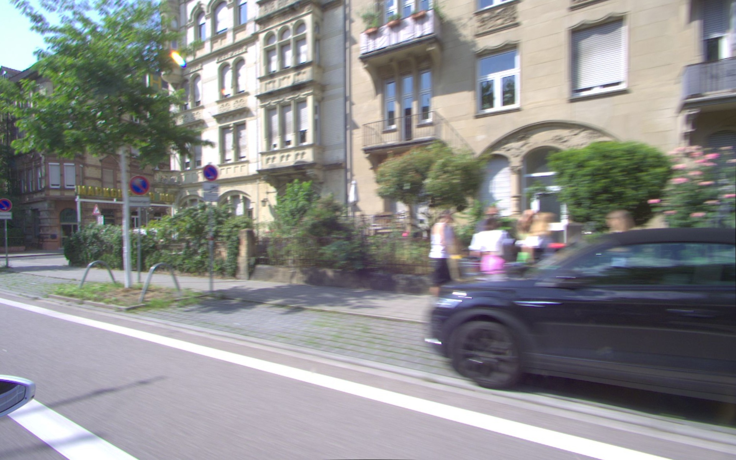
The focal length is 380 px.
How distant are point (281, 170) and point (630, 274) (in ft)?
51.2

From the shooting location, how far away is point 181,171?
23.7 meters

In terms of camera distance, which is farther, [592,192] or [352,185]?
[352,185]

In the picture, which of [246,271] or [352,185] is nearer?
[246,271]

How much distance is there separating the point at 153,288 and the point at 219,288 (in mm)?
1581

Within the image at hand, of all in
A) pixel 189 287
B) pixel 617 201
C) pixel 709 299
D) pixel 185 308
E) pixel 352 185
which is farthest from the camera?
pixel 352 185

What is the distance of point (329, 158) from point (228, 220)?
20.3ft

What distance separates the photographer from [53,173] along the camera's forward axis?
34.0 m

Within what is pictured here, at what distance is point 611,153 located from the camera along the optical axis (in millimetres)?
8724

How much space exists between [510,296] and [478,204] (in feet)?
34.3

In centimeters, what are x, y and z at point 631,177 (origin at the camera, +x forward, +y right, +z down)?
(846, 590, -129)

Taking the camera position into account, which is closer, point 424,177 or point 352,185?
point 424,177

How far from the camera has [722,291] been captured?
2.92 m

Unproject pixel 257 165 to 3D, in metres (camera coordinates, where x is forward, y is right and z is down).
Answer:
(20.20, -5.97, -3.68)

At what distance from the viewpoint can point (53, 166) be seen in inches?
1337

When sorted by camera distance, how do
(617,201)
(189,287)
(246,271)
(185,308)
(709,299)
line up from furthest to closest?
(246,271), (189,287), (617,201), (185,308), (709,299)

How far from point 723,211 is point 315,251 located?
30.8 feet

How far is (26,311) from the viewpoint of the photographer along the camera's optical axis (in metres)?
7.93

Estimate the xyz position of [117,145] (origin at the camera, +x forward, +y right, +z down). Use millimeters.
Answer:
(8578, -5719, -2007)

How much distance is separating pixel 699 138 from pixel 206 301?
1388cm

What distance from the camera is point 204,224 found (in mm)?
13537

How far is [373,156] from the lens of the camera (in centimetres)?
1581

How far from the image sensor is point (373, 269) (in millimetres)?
10078
